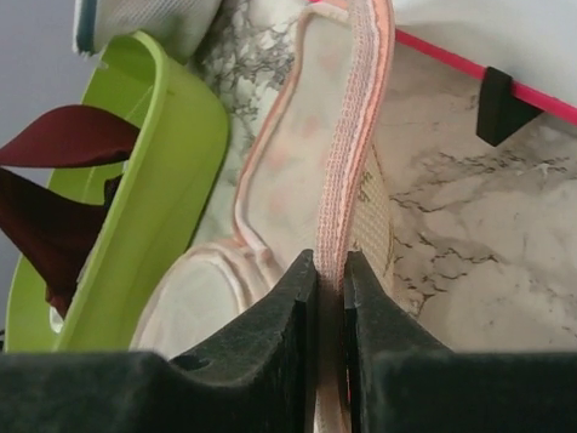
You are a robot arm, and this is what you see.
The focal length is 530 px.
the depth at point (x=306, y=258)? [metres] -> About 0.134 metres.
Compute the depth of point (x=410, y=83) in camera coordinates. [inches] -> About 11.5 inches.
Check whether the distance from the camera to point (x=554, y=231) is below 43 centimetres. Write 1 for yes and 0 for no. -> 1
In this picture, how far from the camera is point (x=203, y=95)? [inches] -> About 17.7 inches.
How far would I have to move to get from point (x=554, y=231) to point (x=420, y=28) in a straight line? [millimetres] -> About 115 millimetres.
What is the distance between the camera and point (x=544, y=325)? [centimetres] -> About 19.5 centimetres.
